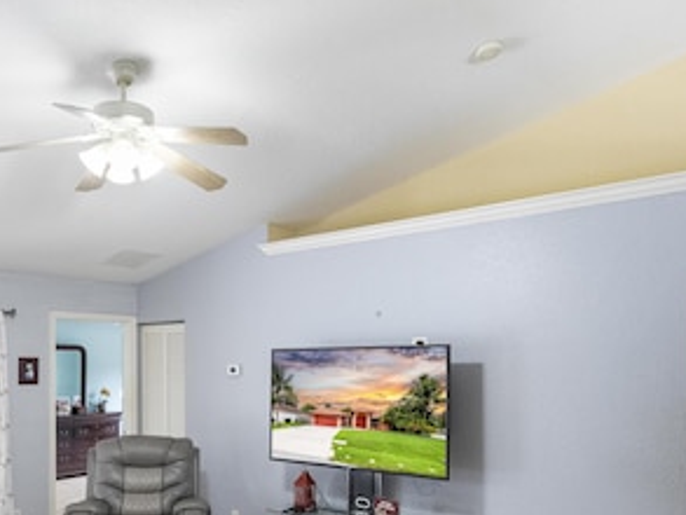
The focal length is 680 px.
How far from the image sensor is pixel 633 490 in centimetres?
370

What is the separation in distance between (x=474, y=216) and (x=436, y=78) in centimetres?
102

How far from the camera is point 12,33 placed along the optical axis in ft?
8.55

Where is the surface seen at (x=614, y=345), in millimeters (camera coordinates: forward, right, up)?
(3854, 1443, -502)

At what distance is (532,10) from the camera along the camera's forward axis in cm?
326

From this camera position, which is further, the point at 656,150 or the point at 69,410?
the point at 69,410

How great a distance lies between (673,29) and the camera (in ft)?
12.6

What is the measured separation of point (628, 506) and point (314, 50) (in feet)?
9.31

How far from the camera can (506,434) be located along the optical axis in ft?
13.5

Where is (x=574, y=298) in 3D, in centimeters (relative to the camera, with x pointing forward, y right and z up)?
(401, 127, -26)

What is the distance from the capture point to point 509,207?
425cm

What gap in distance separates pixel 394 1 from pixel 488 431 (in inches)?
98.9

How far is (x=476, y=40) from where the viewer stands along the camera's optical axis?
3.40m

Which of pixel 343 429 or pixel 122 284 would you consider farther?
pixel 122 284

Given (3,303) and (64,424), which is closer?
(3,303)

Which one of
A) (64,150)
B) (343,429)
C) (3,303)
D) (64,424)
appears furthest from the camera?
(64,424)

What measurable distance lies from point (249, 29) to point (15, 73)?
3.28 feet

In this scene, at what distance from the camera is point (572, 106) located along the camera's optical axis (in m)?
4.49

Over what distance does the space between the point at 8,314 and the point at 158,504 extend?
6.73 ft

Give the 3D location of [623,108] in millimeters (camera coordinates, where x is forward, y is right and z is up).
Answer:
(4367, 1602, 826)

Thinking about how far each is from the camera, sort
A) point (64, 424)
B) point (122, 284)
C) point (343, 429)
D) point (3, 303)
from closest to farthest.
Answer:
point (343, 429) < point (3, 303) < point (122, 284) < point (64, 424)

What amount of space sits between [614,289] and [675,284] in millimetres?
286

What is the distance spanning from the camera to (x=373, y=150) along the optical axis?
441 cm
